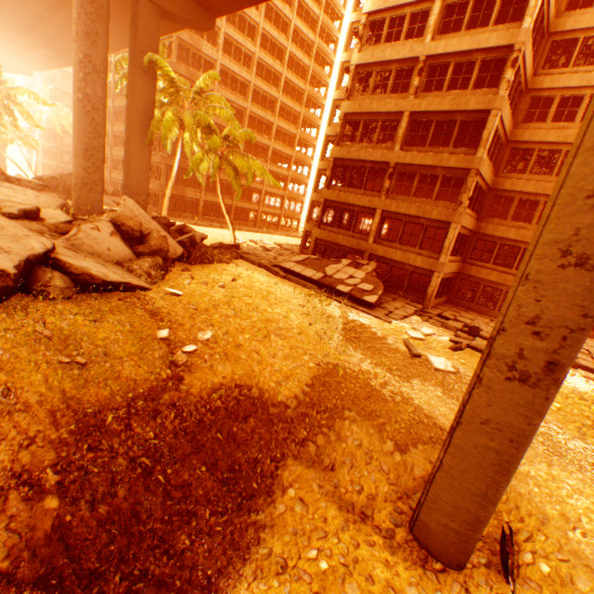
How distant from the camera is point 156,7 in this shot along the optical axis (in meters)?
18.4

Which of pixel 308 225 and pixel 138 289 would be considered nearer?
pixel 138 289

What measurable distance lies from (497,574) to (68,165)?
73.7 m

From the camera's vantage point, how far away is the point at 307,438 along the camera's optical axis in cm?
789

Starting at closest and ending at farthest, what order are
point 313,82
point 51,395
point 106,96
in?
point 51,395, point 106,96, point 313,82

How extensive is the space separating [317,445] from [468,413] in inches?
154

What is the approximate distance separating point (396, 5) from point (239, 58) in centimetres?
2752

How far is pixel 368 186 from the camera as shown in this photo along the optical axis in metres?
35.7

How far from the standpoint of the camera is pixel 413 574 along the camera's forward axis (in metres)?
5.96

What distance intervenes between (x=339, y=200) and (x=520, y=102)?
12695mm

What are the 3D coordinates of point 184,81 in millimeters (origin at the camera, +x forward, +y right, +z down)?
(25875, -9824, -18800)

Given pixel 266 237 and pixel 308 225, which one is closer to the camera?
pixel 308 225

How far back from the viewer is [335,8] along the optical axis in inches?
1694

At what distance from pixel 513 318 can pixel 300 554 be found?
5.91 metres

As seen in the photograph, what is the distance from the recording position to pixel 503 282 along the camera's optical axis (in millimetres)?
20406

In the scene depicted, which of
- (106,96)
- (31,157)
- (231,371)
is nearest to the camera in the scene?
(231,371)

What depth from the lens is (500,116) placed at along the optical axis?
53.8 feet

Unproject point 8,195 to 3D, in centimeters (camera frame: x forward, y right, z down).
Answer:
(1702, -1651, -582)

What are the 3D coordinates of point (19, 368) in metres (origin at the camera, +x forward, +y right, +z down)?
(5.42, -5.07, 1.31)

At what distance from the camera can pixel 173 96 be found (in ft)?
66.9

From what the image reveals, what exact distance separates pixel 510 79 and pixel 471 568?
20.6 meters

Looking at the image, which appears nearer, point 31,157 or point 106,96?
point 106,96

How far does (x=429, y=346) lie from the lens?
13602 mm
